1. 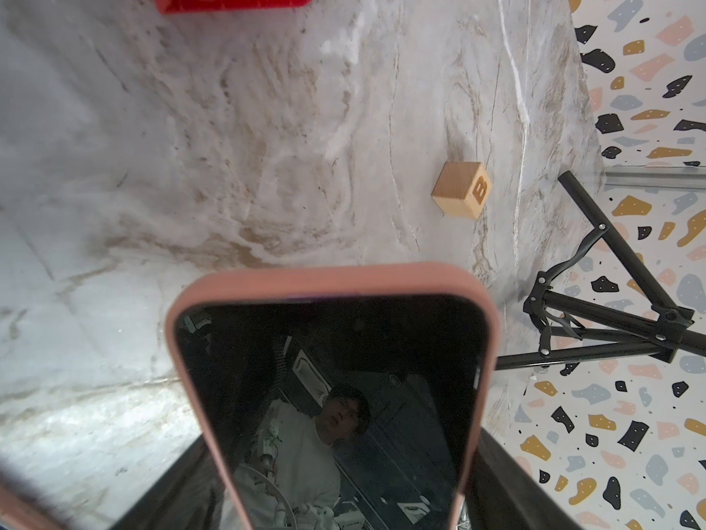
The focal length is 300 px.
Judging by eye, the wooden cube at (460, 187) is 8.9 in from the camera.
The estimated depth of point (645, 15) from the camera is 13.0 in.
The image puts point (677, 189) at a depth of 22.2 in.
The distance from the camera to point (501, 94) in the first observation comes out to 10.7 in.
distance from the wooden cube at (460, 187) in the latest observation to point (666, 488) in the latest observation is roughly 26.5 in
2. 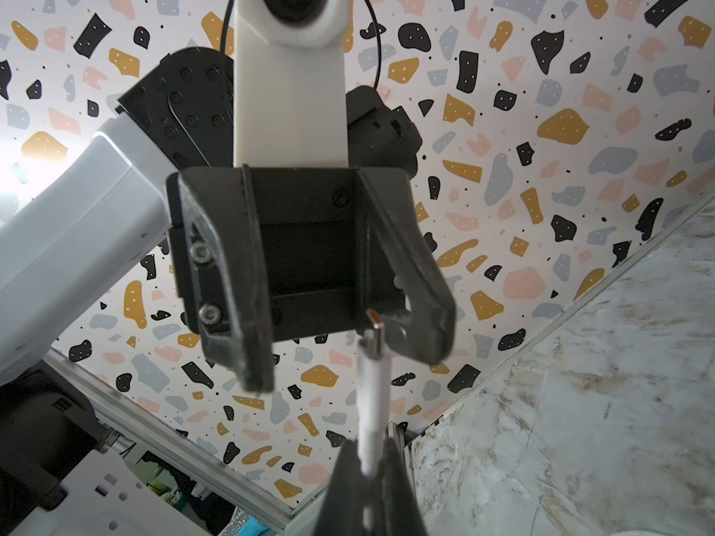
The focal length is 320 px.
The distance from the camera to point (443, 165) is 17.5 in.
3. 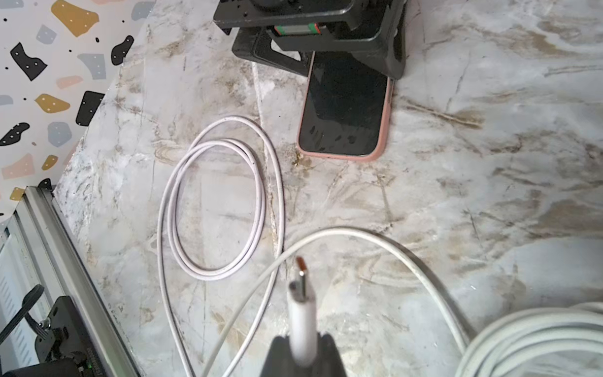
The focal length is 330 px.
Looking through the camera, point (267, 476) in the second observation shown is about 24.6 in away.
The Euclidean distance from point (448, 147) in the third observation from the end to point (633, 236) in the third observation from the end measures 23.3 in.
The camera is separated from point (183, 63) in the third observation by 15.0 in.
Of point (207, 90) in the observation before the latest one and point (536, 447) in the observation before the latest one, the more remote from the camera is point (536, 447) in the observation before the latest one.
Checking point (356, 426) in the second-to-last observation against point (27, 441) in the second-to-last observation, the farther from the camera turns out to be point (356, 426) in the second-to-last observation.
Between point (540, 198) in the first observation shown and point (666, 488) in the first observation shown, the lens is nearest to point (540, 198) in the first observation shown.
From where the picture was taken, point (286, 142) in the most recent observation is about 11.3 in away.
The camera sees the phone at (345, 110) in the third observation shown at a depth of 9.9 in.
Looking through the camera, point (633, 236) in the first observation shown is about 23.5 in away.
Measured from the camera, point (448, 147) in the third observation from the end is 9.4 in away.
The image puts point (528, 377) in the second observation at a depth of 15.9 in.
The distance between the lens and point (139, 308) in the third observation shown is 13.7 in.
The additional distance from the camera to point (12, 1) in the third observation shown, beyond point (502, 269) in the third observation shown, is 8.0 in.
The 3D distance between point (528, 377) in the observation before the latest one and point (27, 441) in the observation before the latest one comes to 18.6 in.
